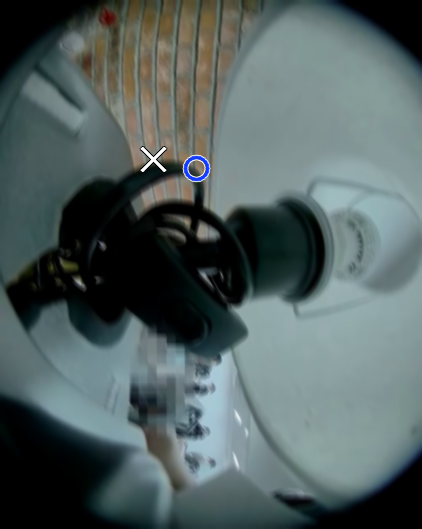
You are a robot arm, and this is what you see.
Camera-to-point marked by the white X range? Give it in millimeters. 354
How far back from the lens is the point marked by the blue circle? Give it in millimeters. 386
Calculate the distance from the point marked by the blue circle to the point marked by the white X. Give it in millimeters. 165
